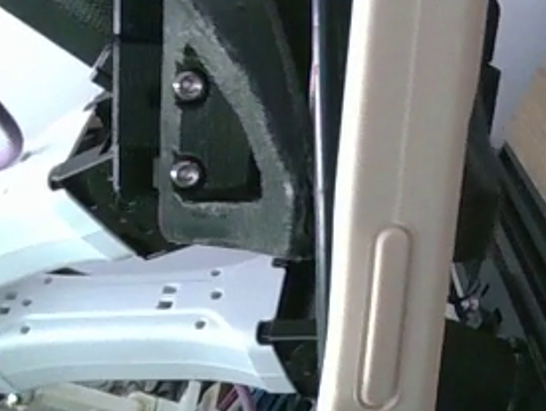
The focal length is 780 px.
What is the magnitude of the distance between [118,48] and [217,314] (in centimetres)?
23.5

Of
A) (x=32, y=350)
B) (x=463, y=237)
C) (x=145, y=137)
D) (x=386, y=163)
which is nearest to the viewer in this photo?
(x=386, y=163)

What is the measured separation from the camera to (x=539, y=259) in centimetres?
48.9

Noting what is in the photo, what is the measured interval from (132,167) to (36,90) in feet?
1.705

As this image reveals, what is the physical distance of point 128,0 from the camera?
0.643 ft

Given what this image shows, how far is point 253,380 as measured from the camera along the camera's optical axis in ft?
1.398

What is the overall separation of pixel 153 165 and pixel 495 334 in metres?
0.334

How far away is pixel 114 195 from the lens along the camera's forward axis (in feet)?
1.093

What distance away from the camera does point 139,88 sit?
20.6 cm

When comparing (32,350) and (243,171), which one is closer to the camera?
(243,171)

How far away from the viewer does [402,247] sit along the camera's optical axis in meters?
0.070

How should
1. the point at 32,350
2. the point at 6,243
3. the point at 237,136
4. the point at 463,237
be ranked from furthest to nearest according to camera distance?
the point at 32,350 → the point at 6,243 → the point at 237,136 → the point at 463,237

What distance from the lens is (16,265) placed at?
0.399 metres

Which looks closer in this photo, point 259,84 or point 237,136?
point 259,84

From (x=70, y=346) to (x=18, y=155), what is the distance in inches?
4.85

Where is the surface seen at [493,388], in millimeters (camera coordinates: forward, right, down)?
(422, 123, 102)

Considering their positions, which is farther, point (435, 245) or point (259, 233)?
point (259, 233)

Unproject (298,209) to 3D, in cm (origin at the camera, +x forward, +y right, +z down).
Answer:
(12.6, 0.4, 0.1)

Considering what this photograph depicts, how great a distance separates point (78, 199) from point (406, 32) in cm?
29.1

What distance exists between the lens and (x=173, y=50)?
174 mm

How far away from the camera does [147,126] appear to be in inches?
8.25

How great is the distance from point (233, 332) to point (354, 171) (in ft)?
1.141

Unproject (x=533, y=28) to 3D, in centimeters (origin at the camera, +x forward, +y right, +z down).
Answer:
(65.7, 22.8, -15.5)
